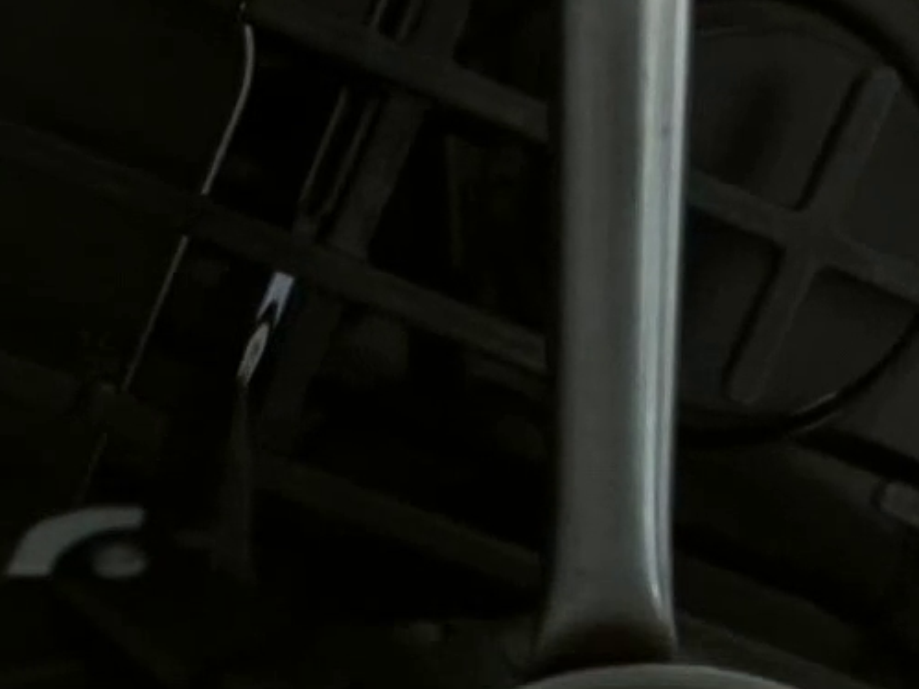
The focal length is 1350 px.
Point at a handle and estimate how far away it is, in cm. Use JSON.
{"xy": [608, 623], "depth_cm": 25.4}
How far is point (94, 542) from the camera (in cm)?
11.6
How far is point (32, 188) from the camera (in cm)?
34.0
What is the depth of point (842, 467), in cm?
34.7
